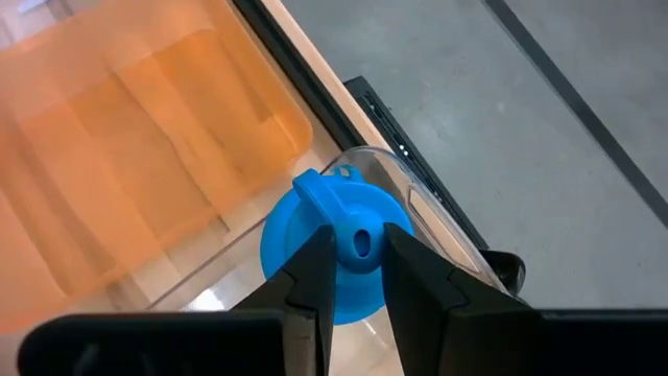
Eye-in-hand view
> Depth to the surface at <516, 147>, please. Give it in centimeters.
Its depth is about 130 centimeters.
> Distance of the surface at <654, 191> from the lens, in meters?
The surface at <654, 191> sits about 1.33 meters away.
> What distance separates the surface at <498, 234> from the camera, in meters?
1.23 meters or so.
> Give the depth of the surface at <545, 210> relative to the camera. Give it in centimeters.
I'd estimate 127 centimeters.
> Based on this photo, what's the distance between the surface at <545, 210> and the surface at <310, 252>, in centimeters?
Close to 143 centimeters.
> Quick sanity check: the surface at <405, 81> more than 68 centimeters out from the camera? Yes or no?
Yes
